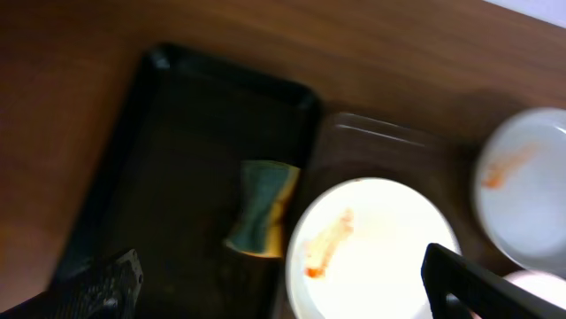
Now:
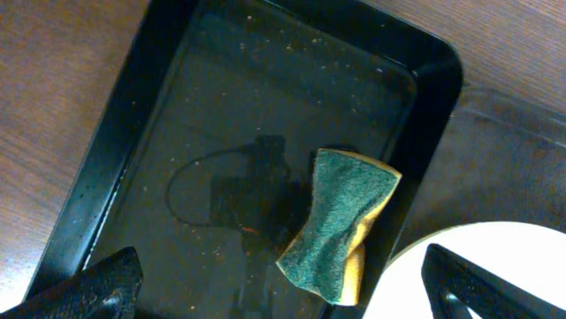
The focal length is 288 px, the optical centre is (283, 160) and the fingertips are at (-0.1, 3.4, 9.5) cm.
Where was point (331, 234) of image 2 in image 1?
[257, 212]
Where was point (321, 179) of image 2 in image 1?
[246, 179]
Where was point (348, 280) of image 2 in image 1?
[271, 240]
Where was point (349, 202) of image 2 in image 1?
[265, 189]
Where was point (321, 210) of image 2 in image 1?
[250, 198]
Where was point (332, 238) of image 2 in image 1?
[258, 214]
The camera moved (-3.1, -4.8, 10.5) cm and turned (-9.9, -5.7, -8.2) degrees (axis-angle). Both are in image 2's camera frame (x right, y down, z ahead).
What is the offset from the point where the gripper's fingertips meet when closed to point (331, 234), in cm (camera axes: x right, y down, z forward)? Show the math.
Match in image 1: (257, 212)
Lens distortion: small
With the camera's turn undone = (257, 212) rotated by (9.9, 5.7, 8.2) degrees = (282, 160)
Parallax in y = 160 - 234 = -74 px
Pixels from centre = 160 - 160 = 0 px
Depth = (focal length * move down - pixels from centre * move ahead) / parallax = (288 * (-4.8) - 0 * 10.5) / (-74) = (-1382.4 - 0) / (-74) = -1382.4 / (-74) = 18.7 cm
Right of the camera = (x - centre x) * depth / focal length = (331 - 283) * 18.7 / 288 = 3.1 cm
Down from the camera = (y - centre y) * depth / focal length = (234 - 160) * 18.7 / 288 = 4.8 cm
Offset = (right, down, depth) - fingertips = (3.1, 4.8, 18.7) - (-0.1, 3.4, 9.5) = (3.2, 1.4, 9.2) cm
If I closed now, would that point be between the fingertips? no
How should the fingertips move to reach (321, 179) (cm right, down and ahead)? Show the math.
Match in image 1: (246, 179)
Lens distortion: small
With the camera's turn undone = (246, 179) rotated by (9.9, 5.7, 8.2) degrees = (276, 126)
Parallax in y = 126 - 179 = -53 px
Pixels from centre = 126 - 160 = -34 px
Depth = (focal length * move down - pixels from centre * move ahead) / parallax = (288 * (-4.8) - (-34) * 10.5) / (-53) = (-1382.4 - (-357)) / (-53) = -1025.4 / (-53) = 19.3 cm
Right of the camera = (x - centre x) * depth / focal length = (321 - 283) * 19.3 / 288 = 2.5 cm
Down from the camera = (y - centre y) * depth / focal length = (179 - 160) * 19.3 / 288 = 1.3 cm
Offset = (right, down, depth) - fingertips = (2.5, 1.3, 19.3) - (-0.1, 3.4, 9.5) = (2.6, -2.1, 9.8) cm
If I closed now, would that point be between the fingertips? no
